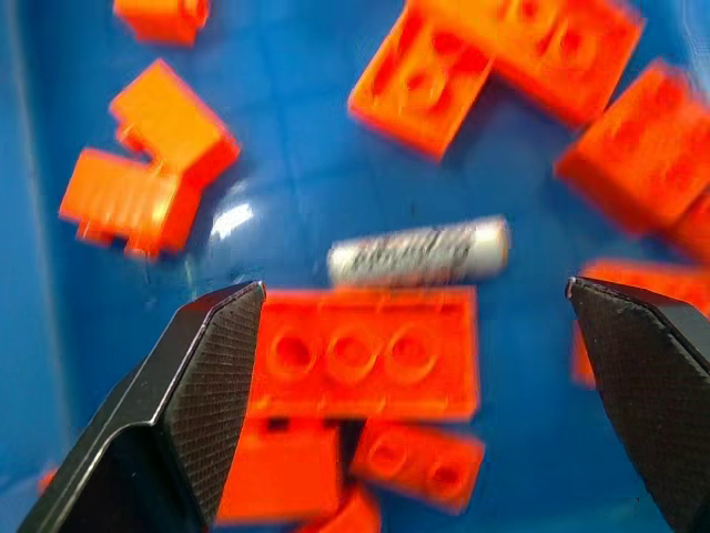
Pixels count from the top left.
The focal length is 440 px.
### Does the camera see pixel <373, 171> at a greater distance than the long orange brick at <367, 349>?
yes

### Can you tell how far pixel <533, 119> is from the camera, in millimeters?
138 mm, roughly.

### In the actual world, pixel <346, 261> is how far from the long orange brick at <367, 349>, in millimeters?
About 26 mm, straight-line.

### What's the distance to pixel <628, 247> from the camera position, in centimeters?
About 13.2 cm from the camera.

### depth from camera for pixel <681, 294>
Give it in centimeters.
The camera is 11.9 cm from pixel <681, 294>.

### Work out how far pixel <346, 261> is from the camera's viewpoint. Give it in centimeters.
I'd estimate 12.5 cm.

